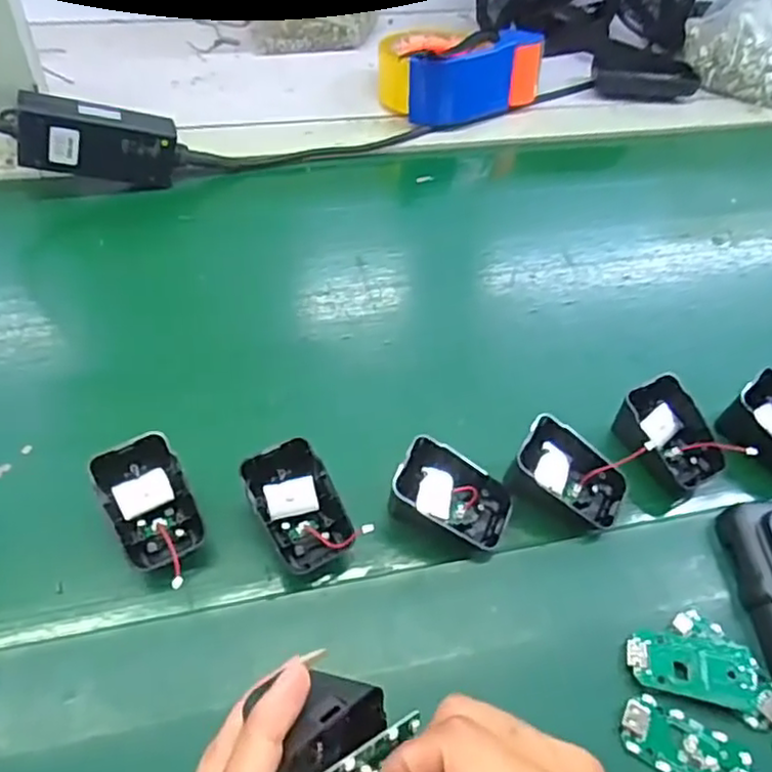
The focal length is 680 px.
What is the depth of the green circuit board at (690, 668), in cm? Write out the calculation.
Edges: (625, 645), (771, 684)
Actual size ~ 7.8 cm
Size in pixels = sqrt((771 - 625)**2 + (684 - 645)**2) = 151 px
Distance = focal length * actual size / size in pixels = 680 * 7.8 / 151 = 35.1 cm
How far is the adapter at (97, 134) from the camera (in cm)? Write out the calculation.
Edges: (16, 127), (175, 156)
Actual size ~ 12.8 cm
Size in pixels = sqrt((175 - 16)**2 + (156 - 127)**2) = 162 px
Distance = focal length * actual size / size in pixels = 680 * 12.8 / 162 = 53.7 cm
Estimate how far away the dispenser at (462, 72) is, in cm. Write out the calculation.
Edges: (378, 79), (539, 76)
Actual size ~ 15.7 cm
Size in pixels = sqrt((539 - 378)**2 + (79 - 76)**2) = 161 px
Distance = focal length * actual size / size in pixels = 680 * 15.7 / 161 = 66.3 cm
